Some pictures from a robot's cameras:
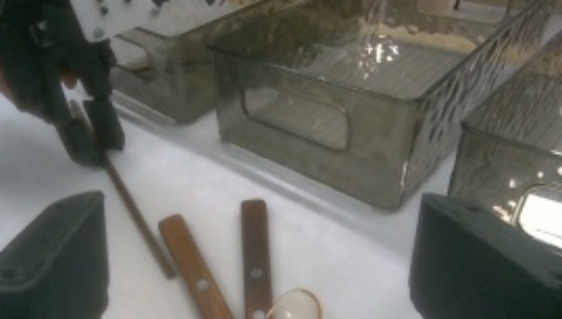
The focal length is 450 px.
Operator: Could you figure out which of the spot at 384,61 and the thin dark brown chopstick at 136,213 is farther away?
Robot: spot at 384,61
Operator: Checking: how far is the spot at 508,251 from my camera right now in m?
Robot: 0.077
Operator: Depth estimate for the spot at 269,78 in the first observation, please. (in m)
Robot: 0.289
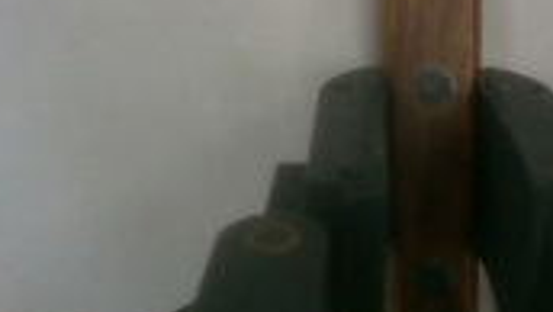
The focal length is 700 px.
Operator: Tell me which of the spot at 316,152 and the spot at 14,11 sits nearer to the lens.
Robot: spot at 316,152
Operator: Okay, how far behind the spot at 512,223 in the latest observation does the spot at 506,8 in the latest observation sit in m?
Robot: 0.031
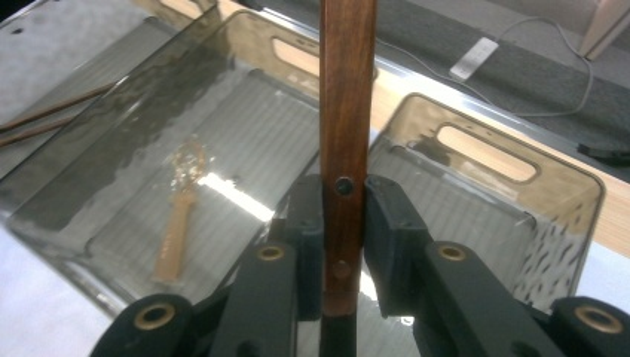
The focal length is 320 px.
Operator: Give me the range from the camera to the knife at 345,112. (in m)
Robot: 0.081
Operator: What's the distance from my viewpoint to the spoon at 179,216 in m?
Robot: 0.296
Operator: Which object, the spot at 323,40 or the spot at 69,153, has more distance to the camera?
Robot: spot at 69,153
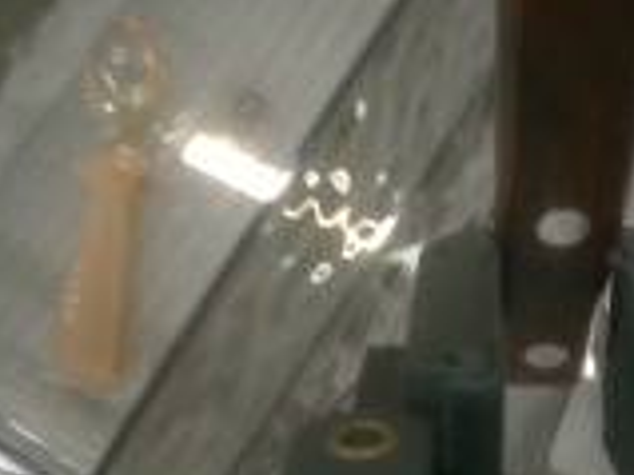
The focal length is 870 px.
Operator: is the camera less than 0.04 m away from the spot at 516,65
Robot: no
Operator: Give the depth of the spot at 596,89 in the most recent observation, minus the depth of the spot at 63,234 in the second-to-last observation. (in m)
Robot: -0.183
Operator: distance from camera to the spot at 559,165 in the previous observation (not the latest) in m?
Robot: 0.238
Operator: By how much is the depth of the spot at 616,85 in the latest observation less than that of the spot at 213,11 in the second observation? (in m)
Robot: 0.036
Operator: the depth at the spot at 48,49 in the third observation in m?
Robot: 0.346
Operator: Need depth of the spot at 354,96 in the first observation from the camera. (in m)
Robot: 0.255
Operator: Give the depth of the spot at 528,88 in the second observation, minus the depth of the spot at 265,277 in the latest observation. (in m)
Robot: -0.133
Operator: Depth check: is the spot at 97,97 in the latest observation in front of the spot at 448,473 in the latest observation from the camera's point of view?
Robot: no
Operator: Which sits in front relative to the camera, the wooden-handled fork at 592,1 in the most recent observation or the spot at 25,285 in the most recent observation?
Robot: wooden-handled fork at 592,1 in the most recent observation
